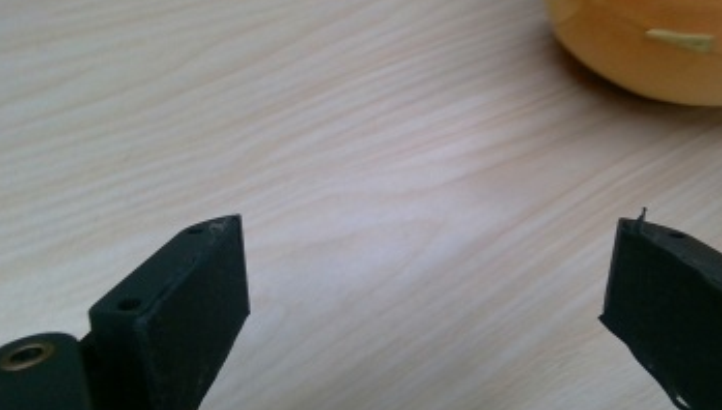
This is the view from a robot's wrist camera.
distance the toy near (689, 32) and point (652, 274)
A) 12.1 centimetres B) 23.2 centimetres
A

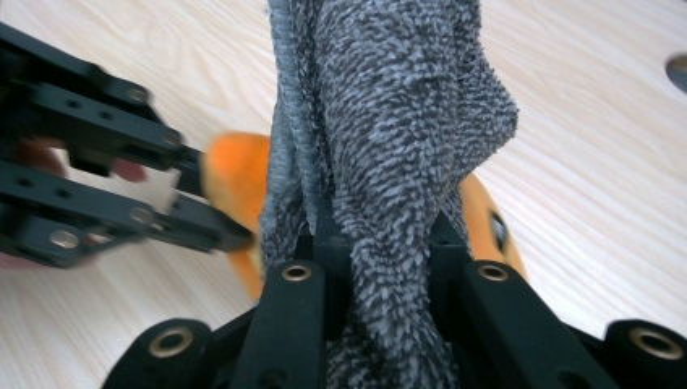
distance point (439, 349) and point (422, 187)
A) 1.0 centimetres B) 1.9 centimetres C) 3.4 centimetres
C

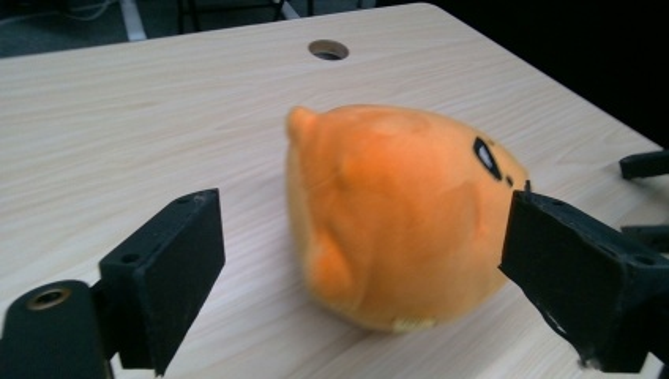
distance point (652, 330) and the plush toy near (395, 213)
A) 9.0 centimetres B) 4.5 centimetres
A

